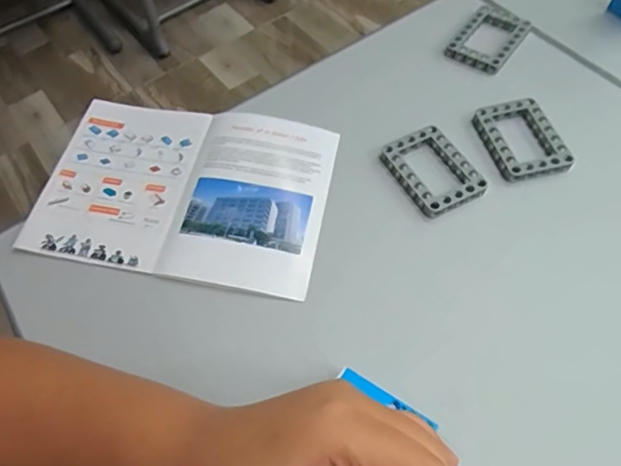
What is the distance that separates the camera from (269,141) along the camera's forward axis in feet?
1.342

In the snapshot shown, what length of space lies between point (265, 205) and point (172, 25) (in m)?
1.236

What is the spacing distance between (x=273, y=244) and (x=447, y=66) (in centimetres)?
22.8

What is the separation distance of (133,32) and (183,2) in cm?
16.4

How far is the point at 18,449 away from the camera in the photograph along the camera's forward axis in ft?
0.809

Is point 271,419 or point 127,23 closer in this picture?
point 271,419

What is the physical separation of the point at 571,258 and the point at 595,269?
0.017m

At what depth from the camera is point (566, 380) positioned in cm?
34.4

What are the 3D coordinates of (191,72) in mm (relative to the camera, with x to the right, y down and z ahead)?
(-322, -434, 1383)

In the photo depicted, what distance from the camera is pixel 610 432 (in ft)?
1.070

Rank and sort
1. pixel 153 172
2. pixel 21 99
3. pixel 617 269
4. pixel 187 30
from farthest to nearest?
pixel 187 30 → pixel 21 99 → pixel 153 172 → pixel 617 269

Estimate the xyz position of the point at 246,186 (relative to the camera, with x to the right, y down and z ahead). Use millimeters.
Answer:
(-48, -35, 386)

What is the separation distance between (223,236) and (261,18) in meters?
1.224

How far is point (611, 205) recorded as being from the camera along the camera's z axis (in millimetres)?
382

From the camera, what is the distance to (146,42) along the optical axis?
4.407 feet

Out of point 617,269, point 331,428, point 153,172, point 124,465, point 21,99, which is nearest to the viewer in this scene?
point 331,428

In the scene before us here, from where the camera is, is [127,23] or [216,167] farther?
[127,23]

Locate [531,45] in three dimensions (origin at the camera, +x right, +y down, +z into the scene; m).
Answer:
(0.191, -0.163, 0.460)

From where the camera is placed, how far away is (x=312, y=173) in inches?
15.65

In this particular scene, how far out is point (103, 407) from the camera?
0.818 feet

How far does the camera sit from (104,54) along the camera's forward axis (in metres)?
1.374

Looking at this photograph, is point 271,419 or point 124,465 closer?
point 271,419

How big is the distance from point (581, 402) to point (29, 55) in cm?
154.1
